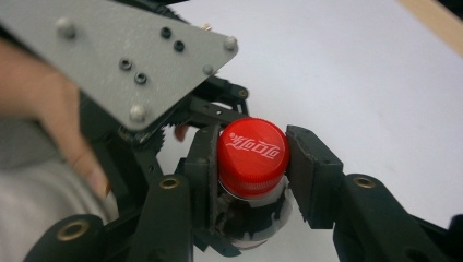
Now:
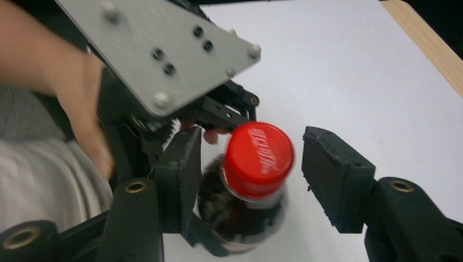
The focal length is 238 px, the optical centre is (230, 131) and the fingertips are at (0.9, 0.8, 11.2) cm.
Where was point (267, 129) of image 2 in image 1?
[256, 124]
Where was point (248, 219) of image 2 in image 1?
[253, 218]
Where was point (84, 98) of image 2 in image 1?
[67, 119]
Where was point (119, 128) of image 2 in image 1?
[106, 145]
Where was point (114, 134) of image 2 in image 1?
[102, 152]
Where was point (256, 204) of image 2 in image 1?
[258, 202]
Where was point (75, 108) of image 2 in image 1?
[60, 130]
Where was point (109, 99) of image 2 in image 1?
[90, 117]
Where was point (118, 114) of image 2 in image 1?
[102, 130]
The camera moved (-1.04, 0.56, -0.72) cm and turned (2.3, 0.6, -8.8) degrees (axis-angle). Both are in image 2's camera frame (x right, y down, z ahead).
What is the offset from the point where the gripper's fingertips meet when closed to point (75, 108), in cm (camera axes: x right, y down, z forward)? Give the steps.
Same point in image 1: (60, 130)
Lens distortion: small, but the shift is too small to rely on once the turn is undone
Depth by eye ≈ 17.3 cm
Right of the camera = (x - centre x) * depth / focal length = (75 - 230) * 17.3 / 238 = -11.3 cm
Down from the camera = (y - centre y) * depth / focal length = (108 - 131) * 17.3 / 238 = -1.7 cm
From the fingertips = (right, down, depth) - fingertips = (-11.3, -1.7, 17.3) - (0.9, 0.8, 11.2) = (-12.2, -2.5, 6.1) cm
Between the fingers? no
